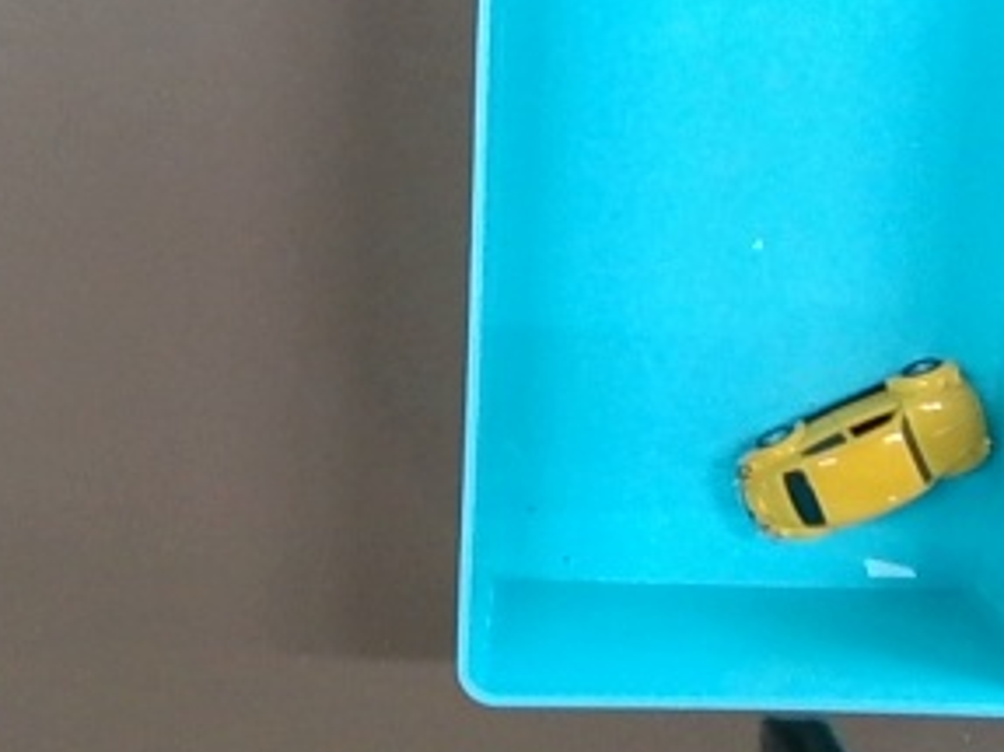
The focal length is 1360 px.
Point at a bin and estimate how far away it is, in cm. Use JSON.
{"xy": [526, 288], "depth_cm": 58.3}
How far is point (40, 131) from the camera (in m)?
0.571
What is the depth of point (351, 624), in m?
0.600
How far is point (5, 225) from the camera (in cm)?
57.7
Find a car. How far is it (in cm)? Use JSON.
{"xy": [865, 452], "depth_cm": 54.7}
